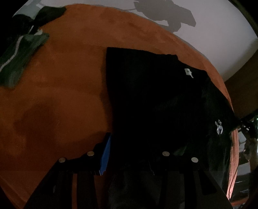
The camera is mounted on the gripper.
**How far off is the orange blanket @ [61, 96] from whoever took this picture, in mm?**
126 millimeters

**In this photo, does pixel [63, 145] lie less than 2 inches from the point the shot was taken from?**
no

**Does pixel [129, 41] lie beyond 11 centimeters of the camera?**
yes

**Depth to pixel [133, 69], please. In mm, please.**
175 millimeters

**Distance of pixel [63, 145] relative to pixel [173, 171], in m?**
0.127 meters

